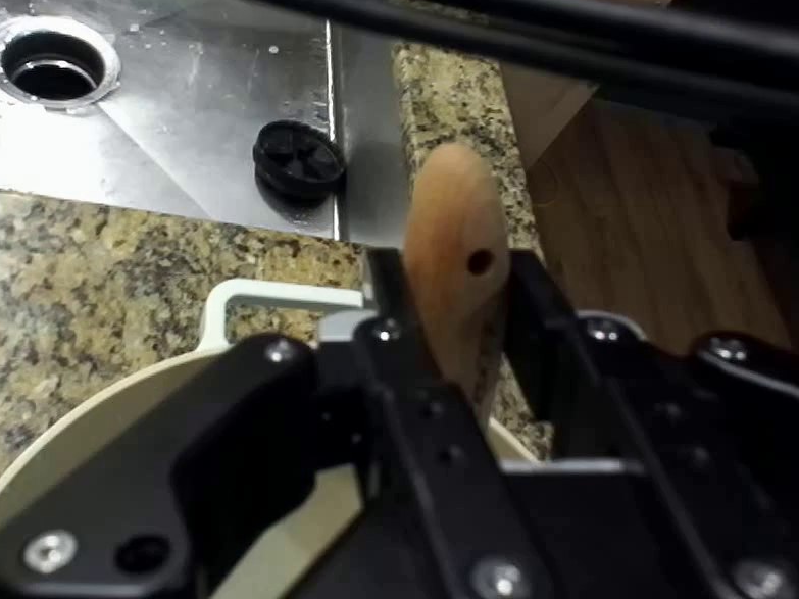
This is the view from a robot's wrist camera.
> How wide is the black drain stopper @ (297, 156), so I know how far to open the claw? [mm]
86 mm
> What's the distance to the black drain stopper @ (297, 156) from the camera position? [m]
0.680 m
